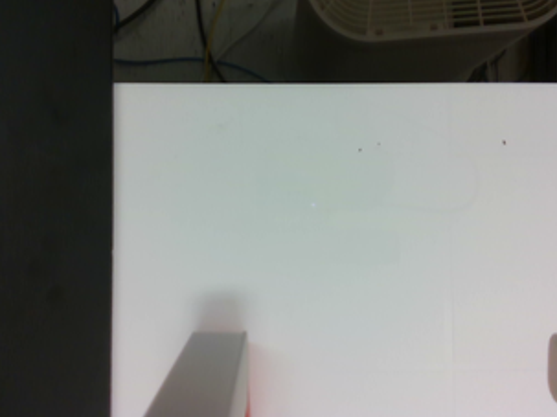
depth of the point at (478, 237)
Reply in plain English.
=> The point at (478, 237) sits 12.3 inches from the camera.
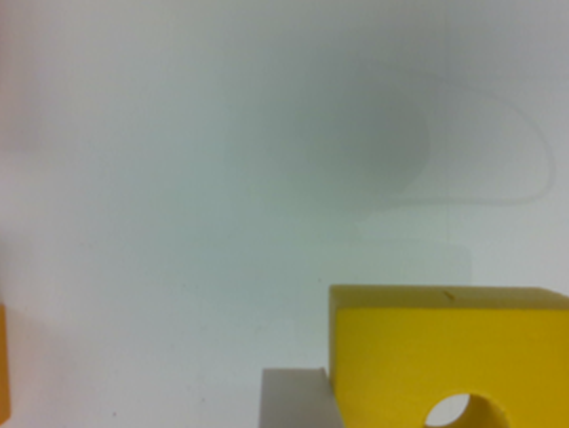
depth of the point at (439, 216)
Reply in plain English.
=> The point at (439, 216) sits 9.0 inches from the camera.
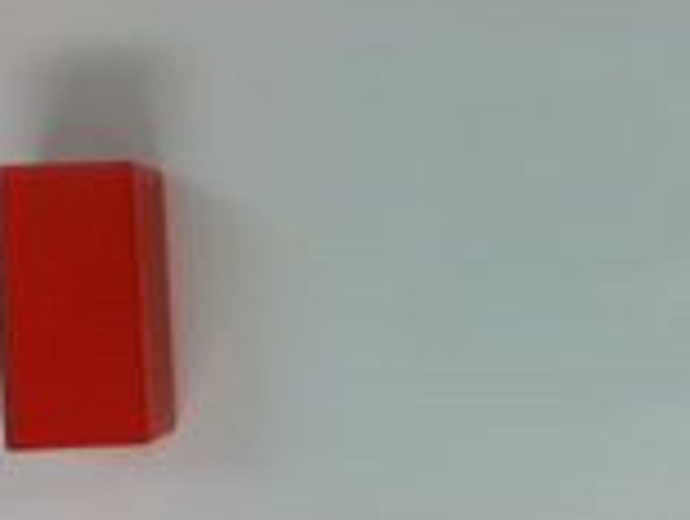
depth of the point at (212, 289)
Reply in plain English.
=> The point at (212, 289) sits 12.5 inches from the camera.
